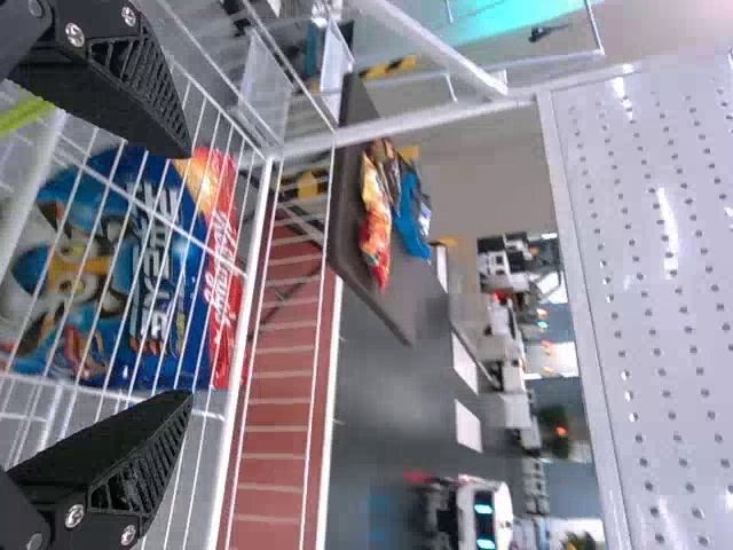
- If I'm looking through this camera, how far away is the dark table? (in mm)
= 1611
